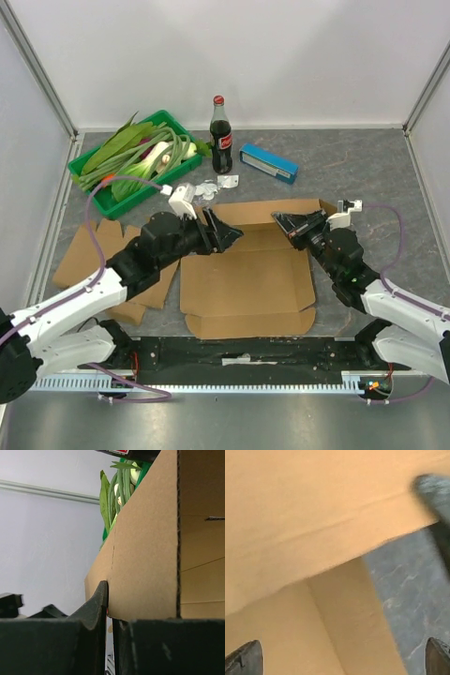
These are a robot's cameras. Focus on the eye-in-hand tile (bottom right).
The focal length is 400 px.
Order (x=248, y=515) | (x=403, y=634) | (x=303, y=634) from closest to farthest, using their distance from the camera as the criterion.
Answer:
(x=248, y=515), (x=303, y=634), (x=403, y=634)

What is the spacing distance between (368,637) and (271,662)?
0.340ft

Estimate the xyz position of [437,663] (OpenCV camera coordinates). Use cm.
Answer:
(3.3, 3.3, 12.8)

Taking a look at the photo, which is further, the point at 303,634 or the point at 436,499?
the point at 303,634

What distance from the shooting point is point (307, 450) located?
6.83 inches

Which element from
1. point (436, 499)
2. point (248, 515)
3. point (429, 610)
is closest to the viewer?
point (248, 515)

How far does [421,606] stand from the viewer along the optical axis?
0.523 meters

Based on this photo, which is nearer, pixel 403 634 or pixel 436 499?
pixel 436 499

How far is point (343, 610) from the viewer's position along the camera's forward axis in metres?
0.404

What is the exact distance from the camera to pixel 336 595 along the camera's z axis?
40.4 cm

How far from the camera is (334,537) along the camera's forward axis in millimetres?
173

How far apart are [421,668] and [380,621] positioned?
0.131m

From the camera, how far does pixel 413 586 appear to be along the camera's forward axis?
0.522 metres

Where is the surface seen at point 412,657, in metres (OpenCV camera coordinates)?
(0.092, 0.117, 0.482)

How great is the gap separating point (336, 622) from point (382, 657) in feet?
0.191

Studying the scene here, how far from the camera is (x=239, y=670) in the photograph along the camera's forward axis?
11.7 centimetres

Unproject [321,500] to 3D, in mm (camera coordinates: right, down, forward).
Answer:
(-7, -25, 172)

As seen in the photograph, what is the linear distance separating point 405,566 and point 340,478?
1.154 ft

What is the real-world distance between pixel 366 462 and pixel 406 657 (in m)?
0.330

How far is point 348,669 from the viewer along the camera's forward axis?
0.400m

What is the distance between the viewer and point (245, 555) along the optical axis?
0.472 ft

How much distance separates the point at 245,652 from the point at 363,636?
0.920 ft

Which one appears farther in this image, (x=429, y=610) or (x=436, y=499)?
(x=429, y=610)
